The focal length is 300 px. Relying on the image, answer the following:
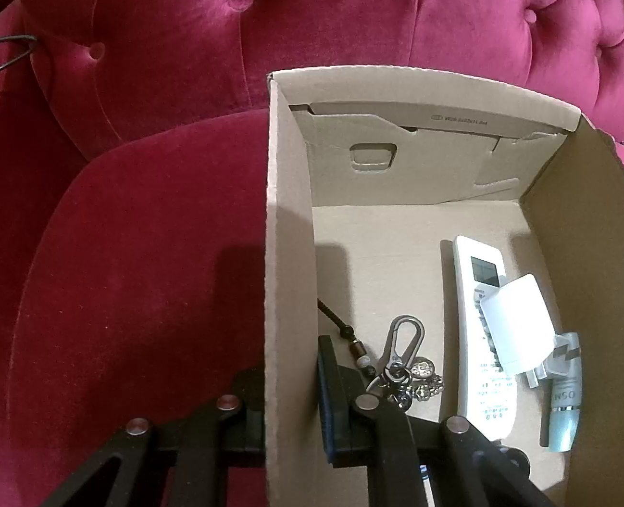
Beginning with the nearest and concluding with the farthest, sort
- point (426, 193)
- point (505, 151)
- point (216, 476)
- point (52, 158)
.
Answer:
point (216, 476), point (505, 151), point (426, 193), point (52, 158)

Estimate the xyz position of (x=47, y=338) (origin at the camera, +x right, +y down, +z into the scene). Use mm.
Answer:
(-244, 77, 186)

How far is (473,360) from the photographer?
14.7 cm

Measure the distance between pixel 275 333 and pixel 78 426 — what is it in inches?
8.64

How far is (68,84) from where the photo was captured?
237 millimetres

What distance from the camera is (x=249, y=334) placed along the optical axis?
186 mm

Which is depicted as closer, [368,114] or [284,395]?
[284,395]

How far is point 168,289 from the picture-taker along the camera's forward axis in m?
0.21

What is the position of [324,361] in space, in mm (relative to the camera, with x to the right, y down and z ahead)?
(5, 38, 101)

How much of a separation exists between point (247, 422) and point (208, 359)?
0.12m

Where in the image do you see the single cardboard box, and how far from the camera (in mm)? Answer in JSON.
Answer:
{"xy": [290, 235], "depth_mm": 102}

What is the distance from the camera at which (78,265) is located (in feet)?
0.73

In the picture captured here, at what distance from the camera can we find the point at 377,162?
0.19 meters

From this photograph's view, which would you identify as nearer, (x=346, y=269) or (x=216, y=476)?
(x=216, y=476)

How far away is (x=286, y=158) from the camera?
4.59 inches

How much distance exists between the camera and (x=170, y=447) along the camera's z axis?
0.195ft

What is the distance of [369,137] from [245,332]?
146 mm

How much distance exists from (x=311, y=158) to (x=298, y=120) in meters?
0.03
